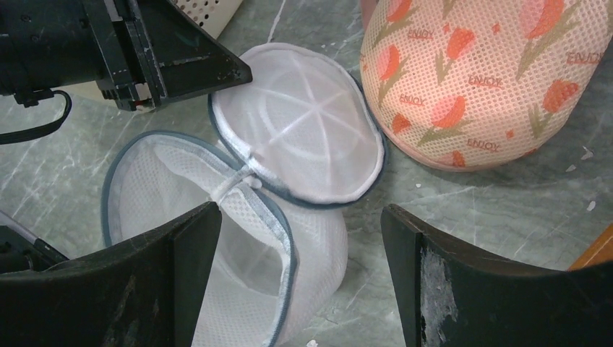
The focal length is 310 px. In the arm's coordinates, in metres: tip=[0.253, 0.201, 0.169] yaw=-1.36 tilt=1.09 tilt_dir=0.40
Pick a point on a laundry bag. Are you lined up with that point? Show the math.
Laundry bag: at (478, 66)
Spot straight below the gripper: (364, 221)
Gap right in the image ≈ 0.100 m
Gap up in the image ≈ 0.108 m
Image right, in the arm's axes = (cos(yaw), sin(yaw)) = (cos(-1.36), sin(-1.36)) = (0.209, -0.978)
Image up, in the arm's axes = (-sin(yaw), cos(yaw)) = (0.978, 0.209)
Move = gap right × image right + gap up × image up = 0.100 × (0.209, -0.978) + 0.108 × (0.978, 0.209) = (0.127, -0.075) m
New position = tip + move = (0.253, 0.201) + (0.127, -0.075) = (0.380, 0.126) m
Distance to move = √(0.127² + (-0.075)²) = 0.147 m
Lined up (within 0.02 m)? 0.147 ≥ 0.02, so no
